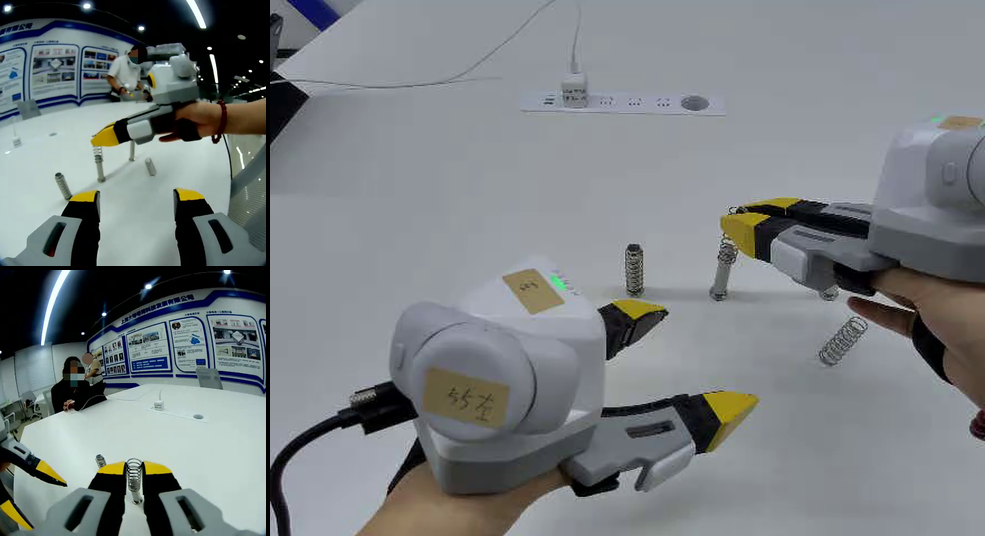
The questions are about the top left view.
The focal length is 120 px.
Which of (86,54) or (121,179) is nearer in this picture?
(121,179)

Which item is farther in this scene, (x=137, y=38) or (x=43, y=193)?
(x=137, y=38)

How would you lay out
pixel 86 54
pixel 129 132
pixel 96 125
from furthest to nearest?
pixel 86 54 → pixel 96 125 → pixel 129 132

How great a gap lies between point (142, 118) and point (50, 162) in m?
0.270

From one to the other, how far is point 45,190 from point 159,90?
27.6 cm

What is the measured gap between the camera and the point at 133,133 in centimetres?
15.3

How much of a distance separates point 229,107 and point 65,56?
2.409 meters

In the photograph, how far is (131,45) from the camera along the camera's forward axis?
8.500ft

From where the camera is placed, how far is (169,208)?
158 mm

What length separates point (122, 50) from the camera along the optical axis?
2.446 m

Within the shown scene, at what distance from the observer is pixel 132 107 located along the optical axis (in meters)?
1.076

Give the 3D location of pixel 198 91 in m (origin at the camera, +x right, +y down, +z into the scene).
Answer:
(0.098, -0.064, 0.150)

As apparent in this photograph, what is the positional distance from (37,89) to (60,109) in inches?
24.35

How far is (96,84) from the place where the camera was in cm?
227.9

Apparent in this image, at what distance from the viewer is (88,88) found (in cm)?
219.4

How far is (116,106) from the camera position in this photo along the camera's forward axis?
3.559 feet

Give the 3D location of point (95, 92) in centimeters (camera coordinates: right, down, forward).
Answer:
(-81.8, -88.0, 233.6)

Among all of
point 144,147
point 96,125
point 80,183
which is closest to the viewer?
point 80,183

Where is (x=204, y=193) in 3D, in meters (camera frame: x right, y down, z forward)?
(0.142, 0.119, 0.180)

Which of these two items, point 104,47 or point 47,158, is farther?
point 104,47

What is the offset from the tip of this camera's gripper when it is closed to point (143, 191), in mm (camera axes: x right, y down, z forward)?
(15, 47, 83)

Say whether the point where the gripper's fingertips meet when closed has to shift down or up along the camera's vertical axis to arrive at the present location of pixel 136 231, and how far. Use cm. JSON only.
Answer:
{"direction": "down", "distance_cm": 7.5}

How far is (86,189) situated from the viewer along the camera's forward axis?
0.625ft

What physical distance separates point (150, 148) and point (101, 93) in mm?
2428

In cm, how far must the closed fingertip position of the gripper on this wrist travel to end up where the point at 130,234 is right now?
7.8

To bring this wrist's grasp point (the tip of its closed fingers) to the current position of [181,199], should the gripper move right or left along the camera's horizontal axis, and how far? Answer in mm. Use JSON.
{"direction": "right", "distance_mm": 35}

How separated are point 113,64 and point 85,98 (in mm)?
1123
